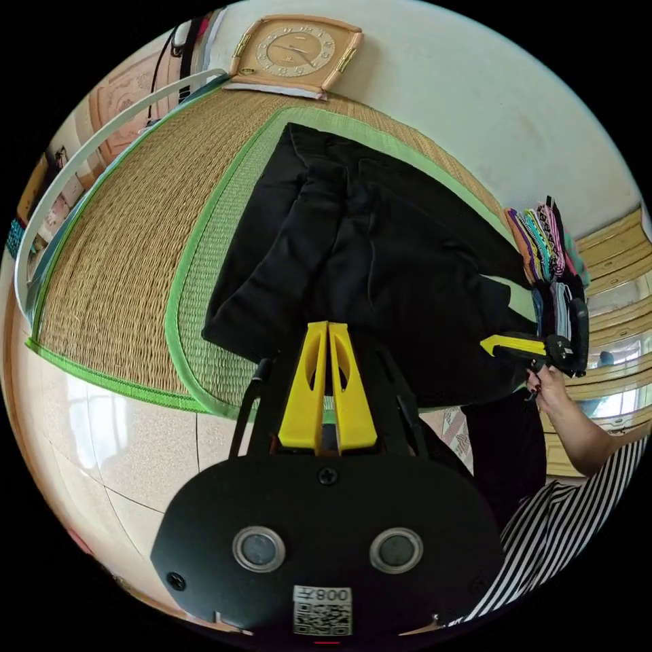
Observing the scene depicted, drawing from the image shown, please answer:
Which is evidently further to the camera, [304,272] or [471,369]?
[471,369]

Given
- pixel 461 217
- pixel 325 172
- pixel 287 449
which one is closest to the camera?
pixel 287 449

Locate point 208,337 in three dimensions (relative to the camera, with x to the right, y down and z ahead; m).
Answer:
(-0.107, 0.005, 0.149)

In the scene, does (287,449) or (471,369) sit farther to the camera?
(471,369)

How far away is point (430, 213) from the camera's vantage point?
1.034ft

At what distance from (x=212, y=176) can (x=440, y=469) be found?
13.80 inches

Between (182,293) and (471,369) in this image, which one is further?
(471,369)

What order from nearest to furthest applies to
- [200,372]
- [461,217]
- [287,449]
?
[287,449] < [200,372] < [461,217]

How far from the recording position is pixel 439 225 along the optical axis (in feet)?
0.940

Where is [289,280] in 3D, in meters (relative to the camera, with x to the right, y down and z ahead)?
(-0.039, -0.050, 0.182)

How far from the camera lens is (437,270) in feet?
0.881

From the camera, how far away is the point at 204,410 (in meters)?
0.140

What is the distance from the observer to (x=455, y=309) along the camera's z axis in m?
0.270

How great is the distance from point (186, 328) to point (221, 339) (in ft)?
0.126

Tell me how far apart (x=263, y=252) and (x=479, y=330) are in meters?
0.372

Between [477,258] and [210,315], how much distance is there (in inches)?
19.44

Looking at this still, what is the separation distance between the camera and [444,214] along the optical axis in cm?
33.7

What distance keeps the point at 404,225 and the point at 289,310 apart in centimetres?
22.8

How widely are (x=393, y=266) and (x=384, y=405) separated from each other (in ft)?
0.654

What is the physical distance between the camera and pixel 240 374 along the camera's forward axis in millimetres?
158

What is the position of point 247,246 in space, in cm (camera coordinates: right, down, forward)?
(-8.4, -8.8, 17.7)

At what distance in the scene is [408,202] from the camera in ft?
0.854

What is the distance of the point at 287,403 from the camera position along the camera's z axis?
73mm
